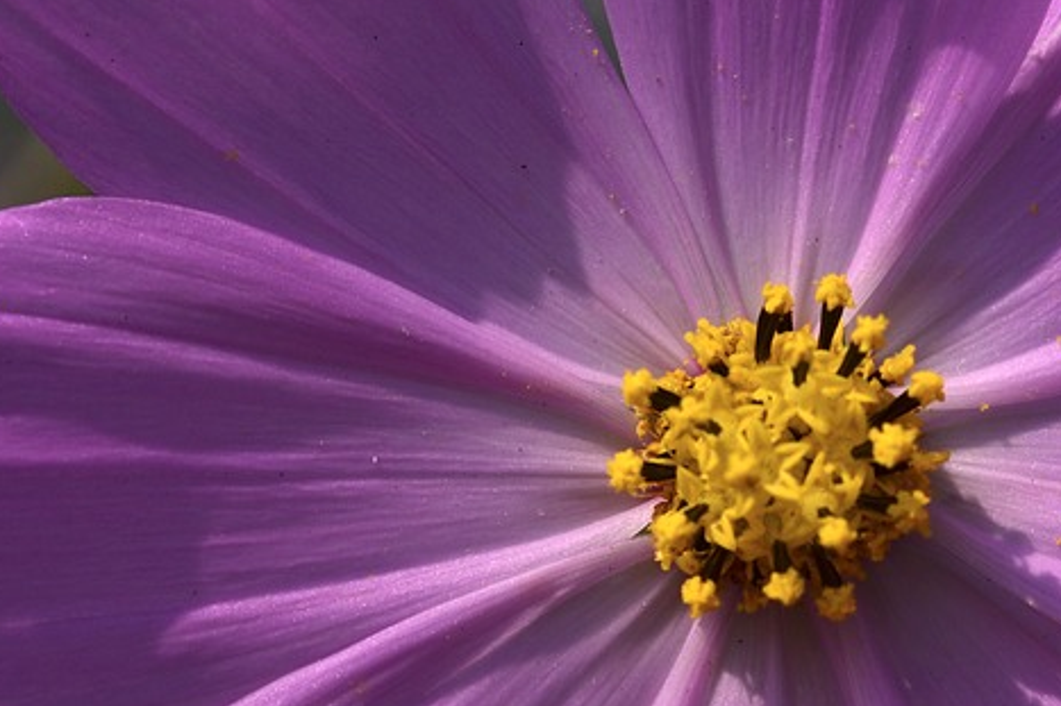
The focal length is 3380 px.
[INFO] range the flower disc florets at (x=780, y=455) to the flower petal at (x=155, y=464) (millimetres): 27
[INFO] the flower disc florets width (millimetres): 14
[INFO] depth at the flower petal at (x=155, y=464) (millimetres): 138
